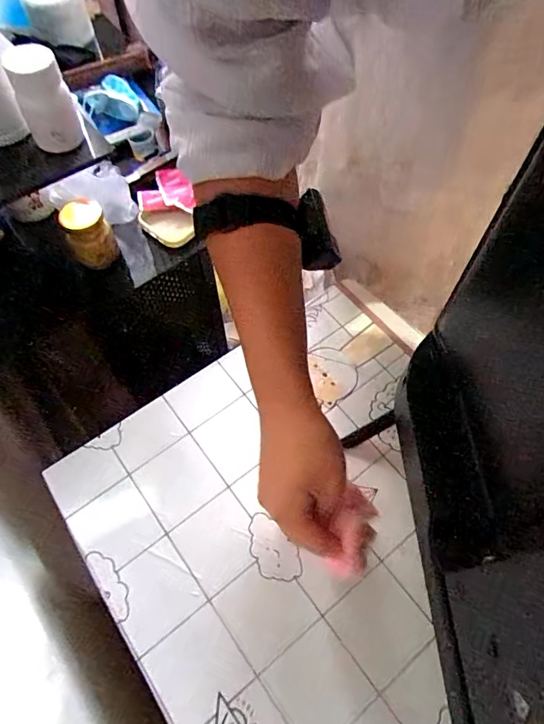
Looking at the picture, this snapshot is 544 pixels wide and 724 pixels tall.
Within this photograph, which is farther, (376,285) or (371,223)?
(376,285)

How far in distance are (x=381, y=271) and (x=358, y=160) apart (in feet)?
0.58

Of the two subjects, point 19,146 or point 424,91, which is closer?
point 19,146

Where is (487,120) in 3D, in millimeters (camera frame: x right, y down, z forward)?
(192, -215, 411)

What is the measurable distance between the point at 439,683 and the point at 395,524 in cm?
13.7

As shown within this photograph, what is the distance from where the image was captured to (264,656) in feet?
1.39

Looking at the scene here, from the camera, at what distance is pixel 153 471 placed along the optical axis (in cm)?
50.7

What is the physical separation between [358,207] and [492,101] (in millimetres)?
208

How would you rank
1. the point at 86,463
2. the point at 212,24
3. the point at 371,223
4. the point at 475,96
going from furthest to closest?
the point at 371,223 → the point at 86,463 → the point at 475,96 → the point at 212,24

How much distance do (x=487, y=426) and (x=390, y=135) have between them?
0.33 m

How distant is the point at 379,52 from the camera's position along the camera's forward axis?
0.44 metres

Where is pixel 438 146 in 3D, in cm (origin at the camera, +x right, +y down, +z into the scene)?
(16.5, -21.3, 45.6)

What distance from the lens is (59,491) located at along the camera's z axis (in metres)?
0.50

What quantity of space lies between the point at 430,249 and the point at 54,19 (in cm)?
73.0

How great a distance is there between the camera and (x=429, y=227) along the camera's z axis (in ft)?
1.90

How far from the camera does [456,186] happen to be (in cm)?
49.0

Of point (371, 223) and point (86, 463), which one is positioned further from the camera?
point (371, 223)

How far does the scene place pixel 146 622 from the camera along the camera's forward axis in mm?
437

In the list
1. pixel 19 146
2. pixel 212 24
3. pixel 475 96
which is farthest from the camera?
pixel 475 96

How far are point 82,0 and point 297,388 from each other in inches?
33.61

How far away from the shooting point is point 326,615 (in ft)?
1.44

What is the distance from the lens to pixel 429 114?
443 mm

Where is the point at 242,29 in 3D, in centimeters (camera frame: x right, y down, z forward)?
(-1.7, -18.7, 25.9)
